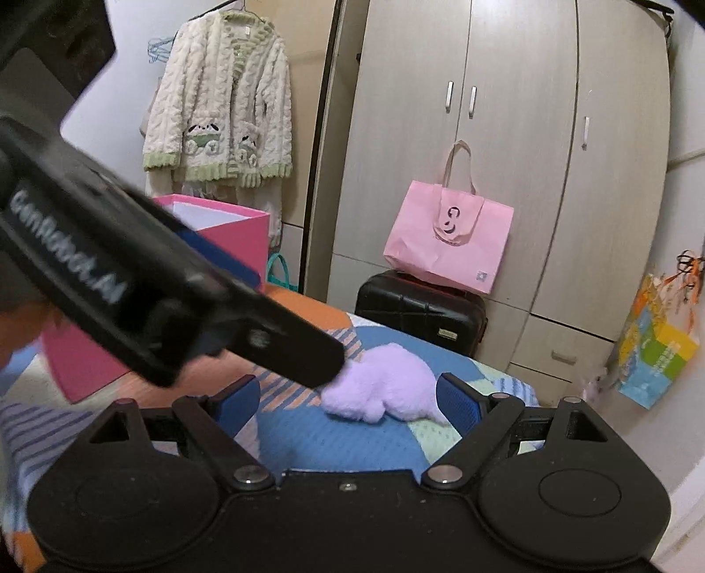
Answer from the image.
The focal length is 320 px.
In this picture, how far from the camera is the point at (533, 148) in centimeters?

75.7 cm

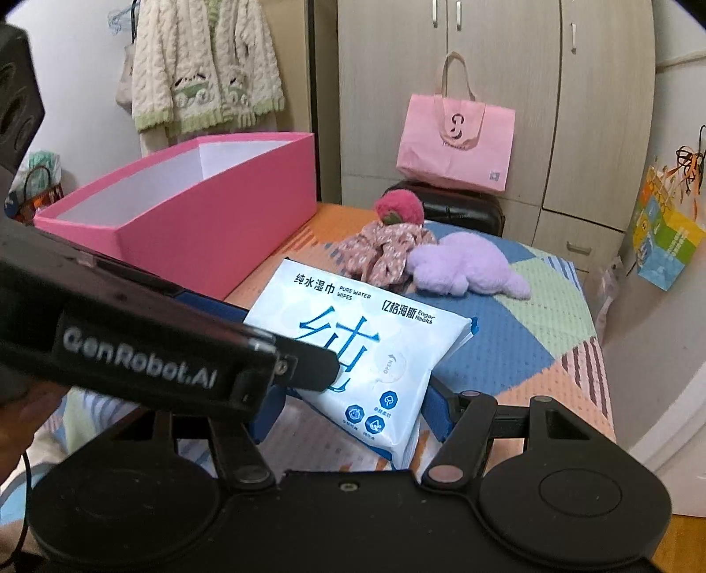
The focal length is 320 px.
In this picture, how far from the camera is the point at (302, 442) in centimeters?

17.6 cm

